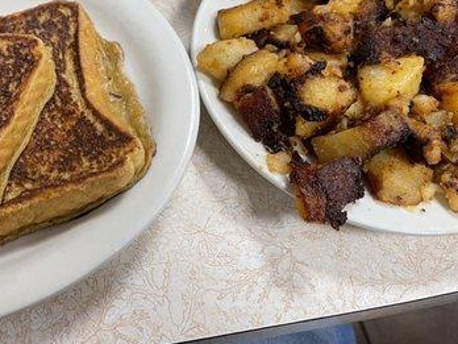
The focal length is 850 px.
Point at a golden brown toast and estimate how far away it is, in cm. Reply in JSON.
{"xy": [69, 128], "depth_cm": 39.6}
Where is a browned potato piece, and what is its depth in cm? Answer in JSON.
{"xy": [261, 13], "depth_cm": 43.5}
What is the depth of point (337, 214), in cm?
38.0
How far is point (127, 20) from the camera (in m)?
0.443
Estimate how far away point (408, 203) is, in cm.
39.0
